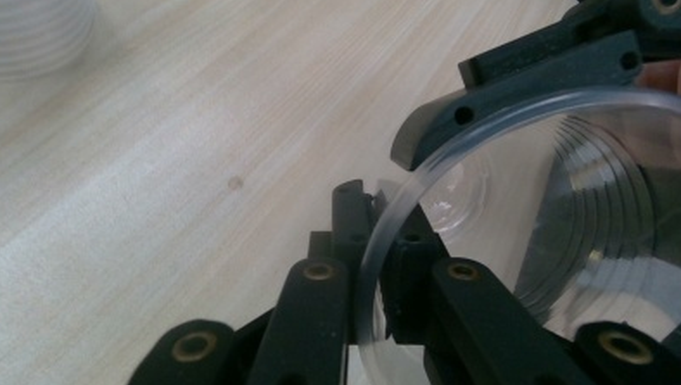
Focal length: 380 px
Q1. Does the camera see the surface at (142,214) from a shorter distance than the surface at (405,230)? Write 1 for yes and 0 for no.
A1. 0

Q2. What's the 3D distance the surface at (453,285) to the surface at (386,40)? Reply in plain English.
A2. Best guess: 194 mm.

Q3. Is the camera closer to the surface at (263,76) than to the surface at (453,285)? Write 1 for yes and 0 for no.
A3. 0

Q4. How much farther than the surface at (118,109) is the surface at (386,40) from the camera? Reply in plain English.
A4. Close to 85 mm.

Q5. Is the surface at (196,278) at less than 76 mm from the camera? Write 1 for yes and 0 for no.
A5. 0

